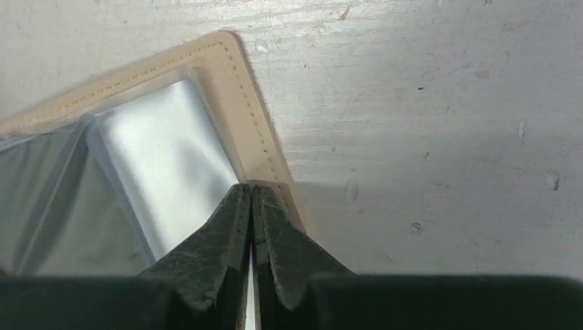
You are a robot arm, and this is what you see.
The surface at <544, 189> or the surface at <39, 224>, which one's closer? surface at <544, 189>
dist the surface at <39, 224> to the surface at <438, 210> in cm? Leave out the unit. 13.2
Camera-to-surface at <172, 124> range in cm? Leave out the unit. 14.8
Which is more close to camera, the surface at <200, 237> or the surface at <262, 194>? surface at <200, 237>
